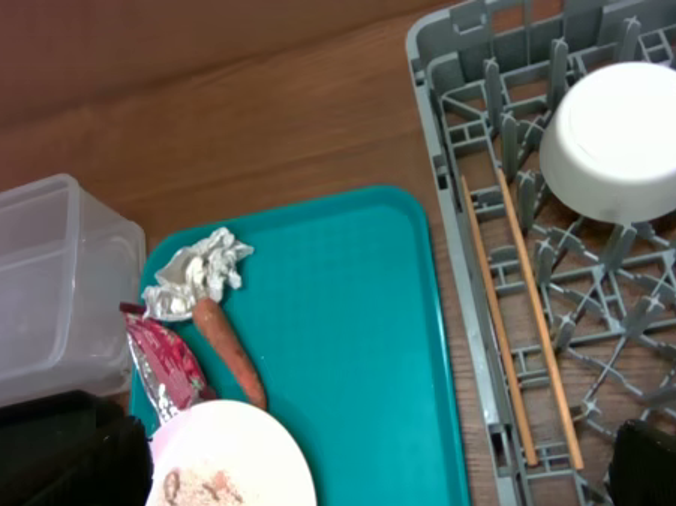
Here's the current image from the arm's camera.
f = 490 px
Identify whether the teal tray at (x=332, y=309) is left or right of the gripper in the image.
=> left
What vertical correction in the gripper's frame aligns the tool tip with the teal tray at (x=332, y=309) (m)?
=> down 0.148 m
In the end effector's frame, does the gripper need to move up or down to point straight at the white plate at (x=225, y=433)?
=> down
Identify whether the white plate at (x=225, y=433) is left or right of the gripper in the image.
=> left
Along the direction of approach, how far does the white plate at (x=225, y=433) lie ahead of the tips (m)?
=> ~0.252 m
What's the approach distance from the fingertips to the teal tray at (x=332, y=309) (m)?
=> ~0.317 m
